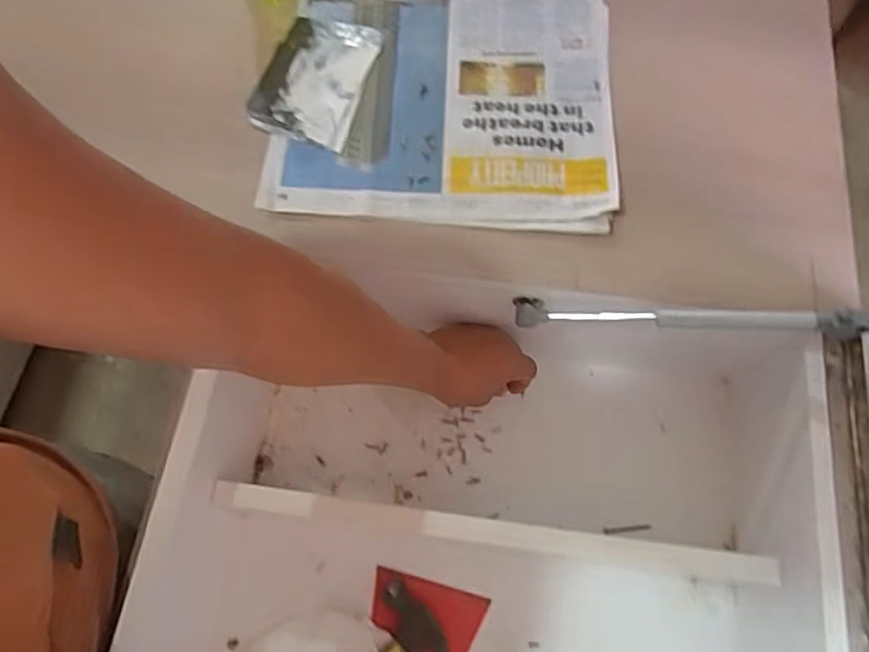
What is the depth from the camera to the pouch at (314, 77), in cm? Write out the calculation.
Edges: (338, 20), (294, 139)
Real size parallel to the image plane ≈ 12.2 cm
Size in pixels = sqrt((338 - 294)^2 + (139 - 20)^2) = 127 px
Focal length ≈ 660 px
Depth = focal length * real size / size in pixels = 660 * 12.2 / 127 = 63.4 cm
